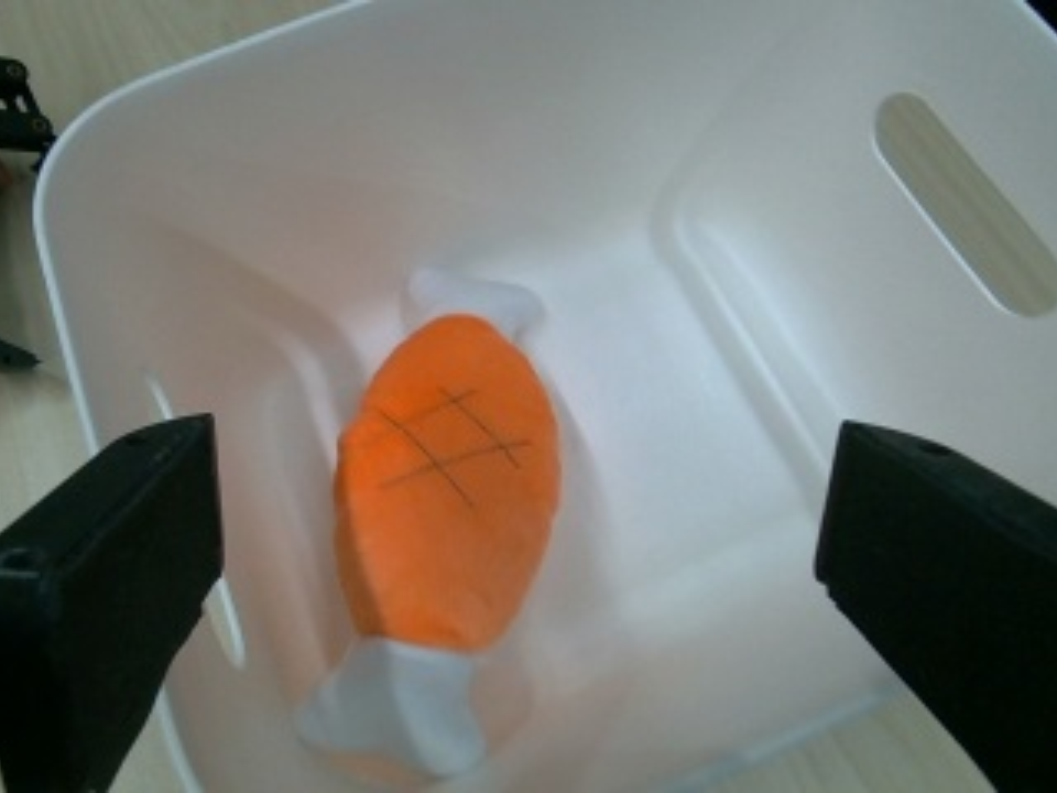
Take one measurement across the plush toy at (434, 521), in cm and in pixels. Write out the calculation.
Actual size ≈ 6.7 cm
Edge pixels: (334, 498), (543, 546)
Size in pixels = √((543 - 334)² + (546 - 498)²) = 214 px
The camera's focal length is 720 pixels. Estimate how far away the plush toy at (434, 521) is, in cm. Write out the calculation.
Distance = focal length · actual size / size in pixels = 720 · 6.7 / 214 = 22.5 cm
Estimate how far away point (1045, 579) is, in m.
0.064
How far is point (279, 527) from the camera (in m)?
0.284
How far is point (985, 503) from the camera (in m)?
0.072
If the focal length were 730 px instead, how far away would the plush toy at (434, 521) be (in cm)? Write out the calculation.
Distance = focal length · actual size / size in pixels = 730 · 6.7 / 214 = 22.9 cm
